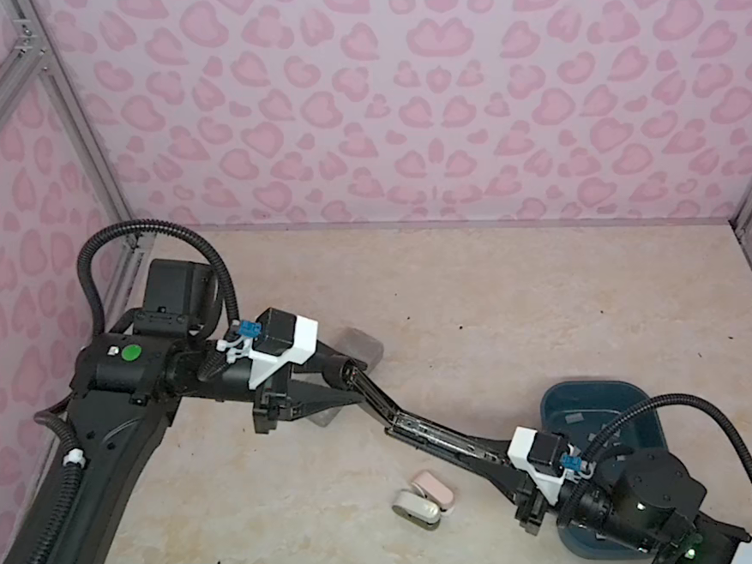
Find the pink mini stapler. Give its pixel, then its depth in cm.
(430, 486), 87.7 cm
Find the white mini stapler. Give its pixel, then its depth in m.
(412, 507), 0.864 m
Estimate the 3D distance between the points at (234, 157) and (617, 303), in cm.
72.5
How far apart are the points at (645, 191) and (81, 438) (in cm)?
105.9
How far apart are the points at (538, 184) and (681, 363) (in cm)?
40.7
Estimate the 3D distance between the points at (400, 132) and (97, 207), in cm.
57.2
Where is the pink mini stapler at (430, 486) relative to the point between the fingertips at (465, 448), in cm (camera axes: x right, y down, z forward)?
-3.0, 9.8, 17.7
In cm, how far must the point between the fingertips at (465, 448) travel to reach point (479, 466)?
2.4
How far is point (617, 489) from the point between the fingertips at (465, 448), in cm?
16.7
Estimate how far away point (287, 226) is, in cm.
126.2
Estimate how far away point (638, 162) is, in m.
1.166
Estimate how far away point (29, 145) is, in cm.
96.5
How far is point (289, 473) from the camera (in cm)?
92.7
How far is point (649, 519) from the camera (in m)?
0.583
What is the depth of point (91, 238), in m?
0.474
